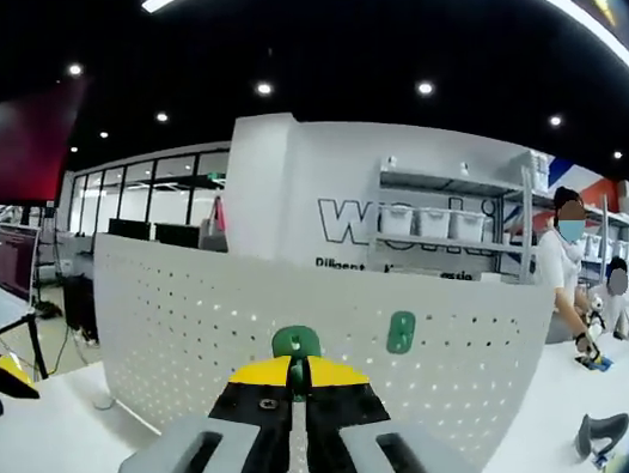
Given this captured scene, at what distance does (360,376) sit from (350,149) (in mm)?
2837

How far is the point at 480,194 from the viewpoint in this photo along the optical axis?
7.488ft

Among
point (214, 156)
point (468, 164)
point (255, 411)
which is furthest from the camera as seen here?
point (214, 156)

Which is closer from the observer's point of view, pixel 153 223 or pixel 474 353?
pixel 474 353

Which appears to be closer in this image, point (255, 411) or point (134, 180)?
point (255, 411)

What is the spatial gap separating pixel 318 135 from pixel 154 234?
9.753ft

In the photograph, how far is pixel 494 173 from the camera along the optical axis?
7.657 ft

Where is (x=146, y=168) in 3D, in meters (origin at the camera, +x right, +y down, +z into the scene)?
(-3.189, -1.329, 3.936)

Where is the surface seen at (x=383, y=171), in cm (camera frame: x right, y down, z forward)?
(58.8, -54.7, 204.8)

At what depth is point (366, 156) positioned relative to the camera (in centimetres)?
266.2

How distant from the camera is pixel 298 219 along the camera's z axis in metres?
2.783

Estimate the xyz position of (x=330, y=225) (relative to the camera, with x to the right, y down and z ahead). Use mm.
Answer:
(173, -115, 2708)

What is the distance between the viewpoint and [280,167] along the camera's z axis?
8.461ft

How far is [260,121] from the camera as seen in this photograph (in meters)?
2.668

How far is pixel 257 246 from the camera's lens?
258.1cm

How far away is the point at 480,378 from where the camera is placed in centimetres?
19.9

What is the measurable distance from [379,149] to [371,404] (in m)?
2.854

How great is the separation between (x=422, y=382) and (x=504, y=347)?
9.9 cm

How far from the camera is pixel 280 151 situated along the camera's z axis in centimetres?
259.0

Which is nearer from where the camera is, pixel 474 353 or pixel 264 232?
pixel 474 353

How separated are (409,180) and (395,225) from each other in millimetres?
510

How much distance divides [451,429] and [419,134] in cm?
291.8

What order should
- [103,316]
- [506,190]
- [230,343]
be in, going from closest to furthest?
[230,343]
[103,316]
[506,190]
